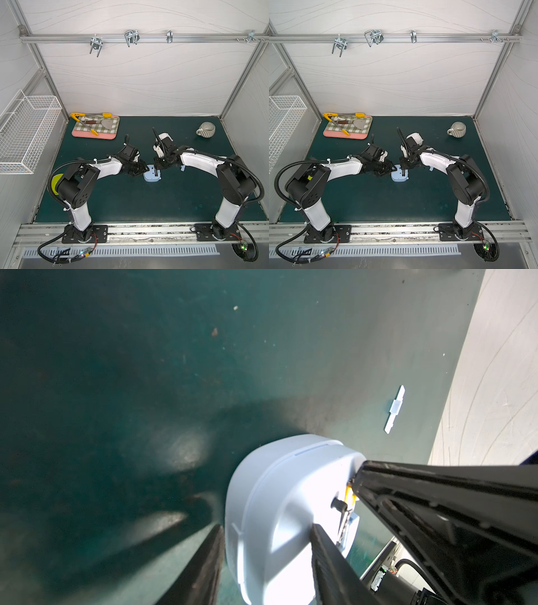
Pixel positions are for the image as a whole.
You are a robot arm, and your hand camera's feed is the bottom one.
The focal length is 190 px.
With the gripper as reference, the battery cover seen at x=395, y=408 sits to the right.
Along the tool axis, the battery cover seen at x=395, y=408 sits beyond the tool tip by 15.3 centimeters.
